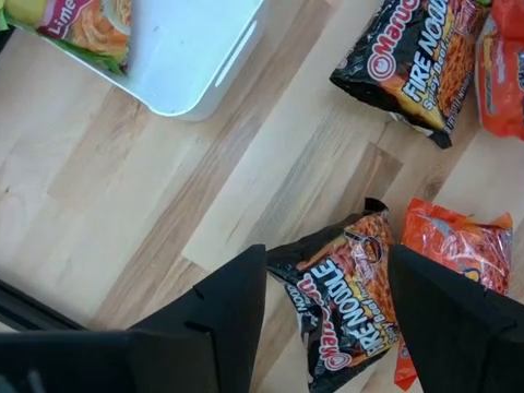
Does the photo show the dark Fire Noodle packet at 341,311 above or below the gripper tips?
Below
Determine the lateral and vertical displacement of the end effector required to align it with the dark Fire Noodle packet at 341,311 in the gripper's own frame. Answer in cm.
Right: 2.7cm; down: 12.6cm
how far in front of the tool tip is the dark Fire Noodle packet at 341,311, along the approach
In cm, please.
14.0cm
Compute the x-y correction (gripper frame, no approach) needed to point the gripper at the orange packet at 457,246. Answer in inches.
Right: 4.9in; down: 3.1in
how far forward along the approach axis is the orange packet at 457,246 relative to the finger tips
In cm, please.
16.5cm
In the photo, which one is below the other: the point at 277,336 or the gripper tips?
The point at 277,336
